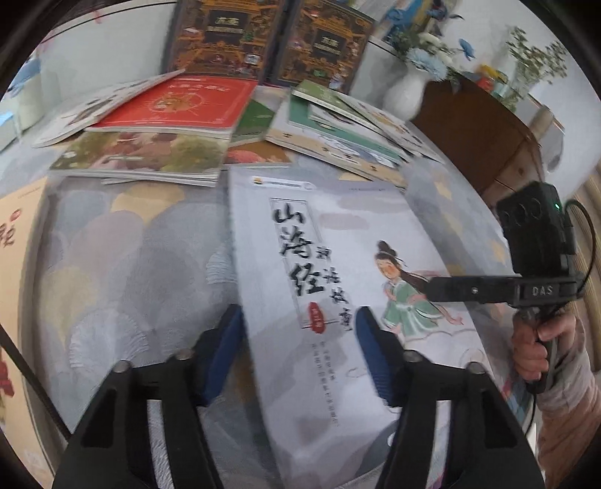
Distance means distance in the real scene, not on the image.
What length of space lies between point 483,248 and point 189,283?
37.4cm

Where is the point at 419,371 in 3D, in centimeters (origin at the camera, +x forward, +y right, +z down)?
(6.3, 4.1, 4.0)

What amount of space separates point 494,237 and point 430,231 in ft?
0.805

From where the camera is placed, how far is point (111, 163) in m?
0.124

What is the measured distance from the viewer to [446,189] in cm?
32.7

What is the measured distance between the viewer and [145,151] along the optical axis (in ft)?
0.466

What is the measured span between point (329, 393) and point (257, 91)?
42.2 centimetres

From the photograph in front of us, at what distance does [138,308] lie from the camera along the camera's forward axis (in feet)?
0.329

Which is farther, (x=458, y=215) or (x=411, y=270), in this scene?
(x=458, y=215)

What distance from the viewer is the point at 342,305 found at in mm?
136

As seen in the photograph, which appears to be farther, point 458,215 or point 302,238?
point 458,215

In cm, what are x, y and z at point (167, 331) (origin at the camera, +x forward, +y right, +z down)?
(10.0, -6.7, 4.1)

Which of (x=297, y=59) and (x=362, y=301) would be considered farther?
(x=297, y=59)

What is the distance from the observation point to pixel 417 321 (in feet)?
0.470

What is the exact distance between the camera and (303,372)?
107mm

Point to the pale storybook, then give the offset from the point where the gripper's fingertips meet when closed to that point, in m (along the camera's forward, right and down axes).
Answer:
[338, 245], offset (0.031, 0.029, -0.039)

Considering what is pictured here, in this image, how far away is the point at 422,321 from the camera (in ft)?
0.471

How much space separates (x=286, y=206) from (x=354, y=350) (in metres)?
0.109
